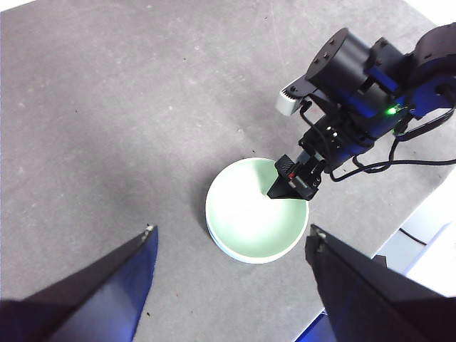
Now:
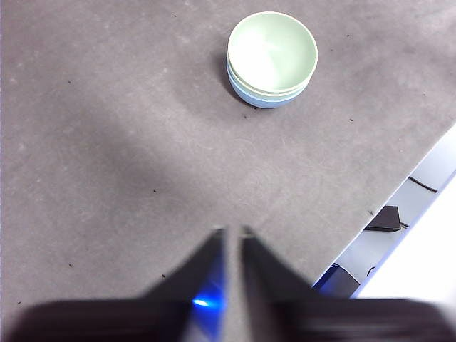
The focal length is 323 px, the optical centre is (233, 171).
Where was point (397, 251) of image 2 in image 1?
hidden
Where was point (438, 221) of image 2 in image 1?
[425, 277]
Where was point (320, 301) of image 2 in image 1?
on the gripper
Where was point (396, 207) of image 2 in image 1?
[384, 256]
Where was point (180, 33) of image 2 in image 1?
[188, 74]
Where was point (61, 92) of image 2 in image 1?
[67, 121]
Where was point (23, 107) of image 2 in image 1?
[27, 132]
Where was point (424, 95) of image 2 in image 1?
[414, 152]
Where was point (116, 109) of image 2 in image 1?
[119, 141]
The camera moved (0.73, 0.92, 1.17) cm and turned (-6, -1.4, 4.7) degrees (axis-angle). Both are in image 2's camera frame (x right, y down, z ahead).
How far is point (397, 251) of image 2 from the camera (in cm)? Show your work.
In image 1: hidden, so can't triangulate
Depth ~ 50.2 cm
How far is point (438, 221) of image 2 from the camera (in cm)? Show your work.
In image 1: (425, 277)
Lens distortion: small
Corrected for the turn = (425, 277) rotated by (6, 1.4, -4.7) degrees = (437, 226)
Parallax in y = 226 - 221 = 5 px, too small to triangulate
Depth ~ 52.9 cm
